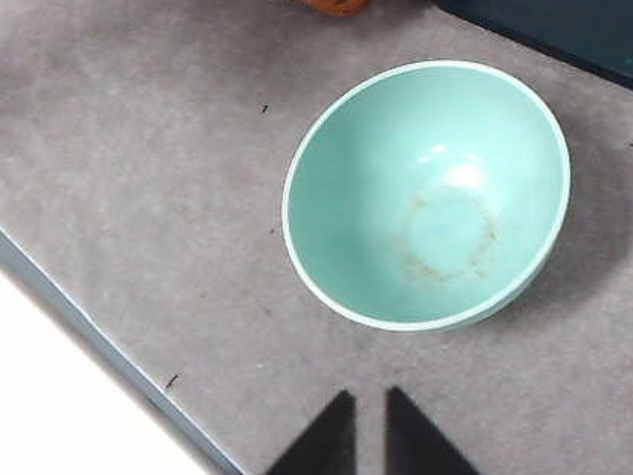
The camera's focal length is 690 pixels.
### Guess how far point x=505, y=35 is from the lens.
34.9 cm.

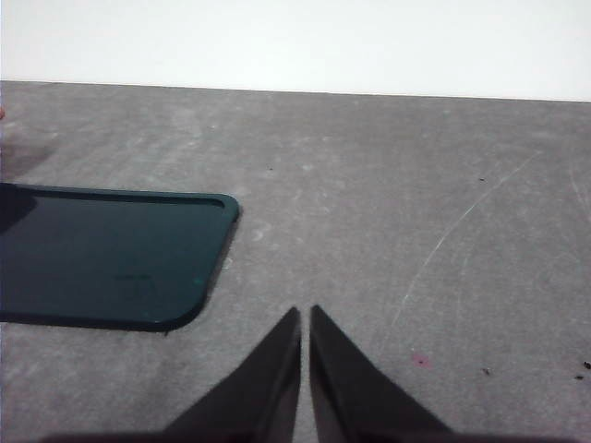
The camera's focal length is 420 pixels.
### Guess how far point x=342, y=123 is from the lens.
57.7 cm.

